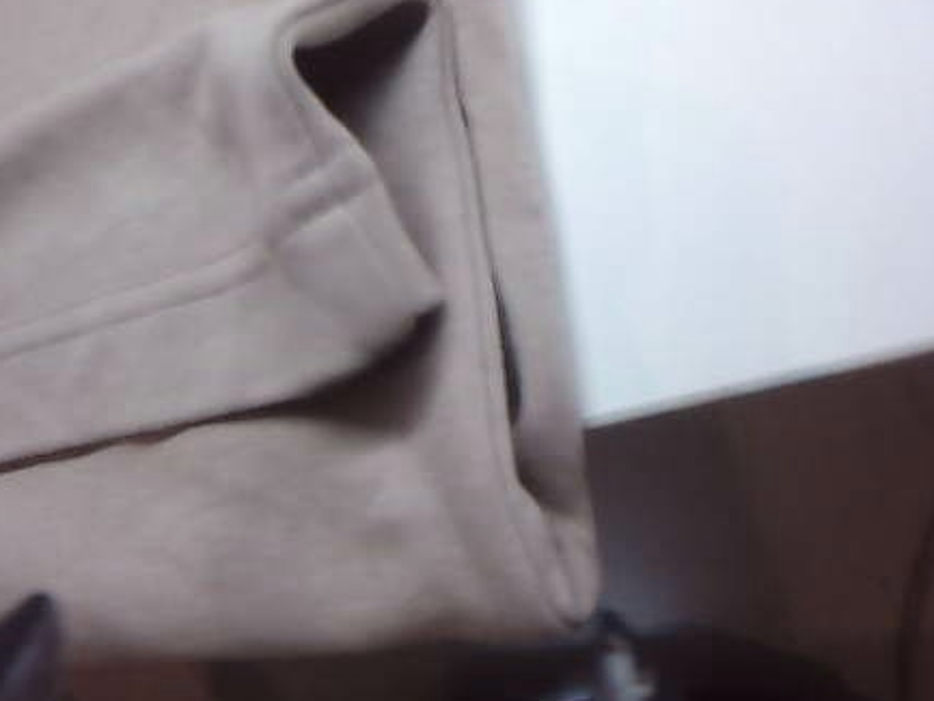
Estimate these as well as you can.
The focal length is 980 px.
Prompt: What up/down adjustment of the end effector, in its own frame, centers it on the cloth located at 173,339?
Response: 2.2 centimetres down

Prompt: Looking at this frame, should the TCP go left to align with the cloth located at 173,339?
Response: yes

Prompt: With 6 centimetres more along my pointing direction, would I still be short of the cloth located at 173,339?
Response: yes

